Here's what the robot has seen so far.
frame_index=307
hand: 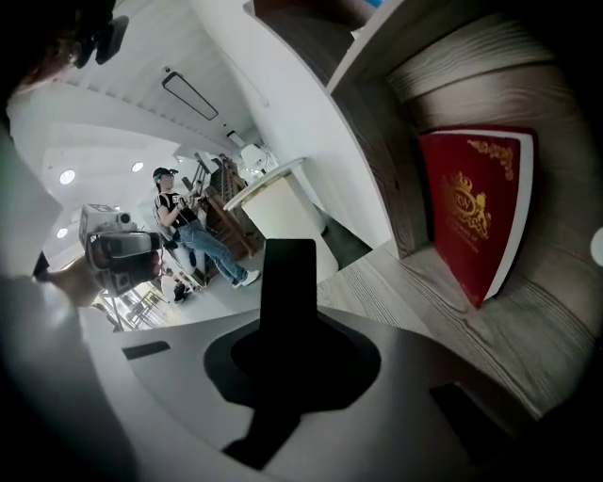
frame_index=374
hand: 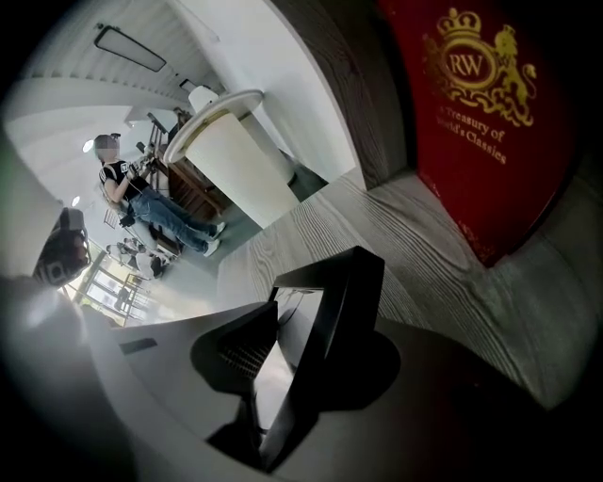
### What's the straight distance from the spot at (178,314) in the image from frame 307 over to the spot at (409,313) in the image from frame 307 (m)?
3.90

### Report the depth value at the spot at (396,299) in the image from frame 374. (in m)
0.11

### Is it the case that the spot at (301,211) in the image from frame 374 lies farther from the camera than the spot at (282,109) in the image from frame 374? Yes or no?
no

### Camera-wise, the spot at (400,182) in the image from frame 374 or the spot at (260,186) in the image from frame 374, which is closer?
spot at (400,182) in the image from frame 374

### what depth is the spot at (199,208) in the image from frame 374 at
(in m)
2.35

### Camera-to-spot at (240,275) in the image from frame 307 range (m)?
1.85

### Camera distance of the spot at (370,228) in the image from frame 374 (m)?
0.17

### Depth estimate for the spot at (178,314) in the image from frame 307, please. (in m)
2.28

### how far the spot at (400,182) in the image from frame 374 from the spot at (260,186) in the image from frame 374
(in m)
0.63

